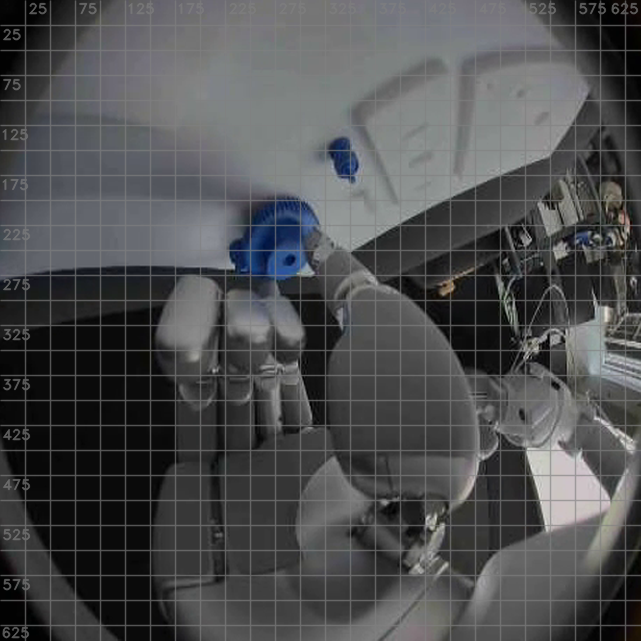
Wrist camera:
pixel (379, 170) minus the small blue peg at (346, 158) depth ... 29 mm
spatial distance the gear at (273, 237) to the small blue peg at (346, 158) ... 60 mm
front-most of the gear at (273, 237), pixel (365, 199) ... The gear at (273, 237)
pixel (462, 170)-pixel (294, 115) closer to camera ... Pixel (294, 115)
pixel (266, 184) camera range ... 100 mm
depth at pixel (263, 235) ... 119 mm
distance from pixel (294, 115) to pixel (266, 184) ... 41 mm
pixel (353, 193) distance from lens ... 136 mm
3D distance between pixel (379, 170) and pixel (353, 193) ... 27 mm
